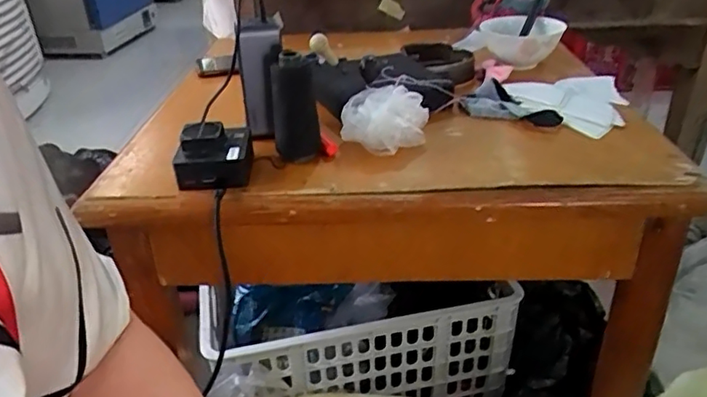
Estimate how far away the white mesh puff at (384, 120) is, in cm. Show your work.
Edge pixels: (340, 118), (429, 118)
Physical size: about 10.0 cm
Apparent size = 429 - 340 = 89 px
Focal length: about 580 px
Distance from the camera = focal length * physical size / apparent size = 580 * 10.0 / 89 = 65.2 cm
